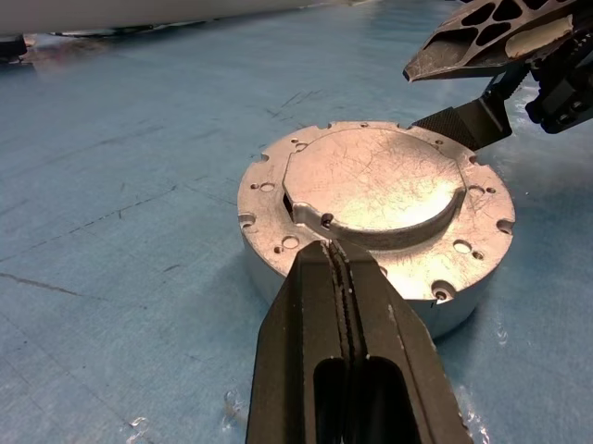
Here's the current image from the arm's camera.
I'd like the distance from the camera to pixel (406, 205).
11.9 centimetres
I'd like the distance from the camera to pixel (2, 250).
16.1 centimetres
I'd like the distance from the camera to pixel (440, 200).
12.2 centimetres
